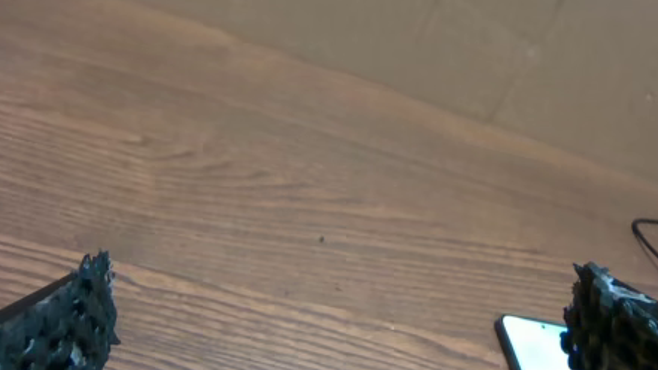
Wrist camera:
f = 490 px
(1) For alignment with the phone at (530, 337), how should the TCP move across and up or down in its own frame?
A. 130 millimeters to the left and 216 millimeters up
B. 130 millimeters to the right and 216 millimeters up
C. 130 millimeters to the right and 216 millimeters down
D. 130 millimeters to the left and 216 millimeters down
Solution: C
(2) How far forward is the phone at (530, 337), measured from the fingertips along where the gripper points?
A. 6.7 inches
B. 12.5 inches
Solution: A
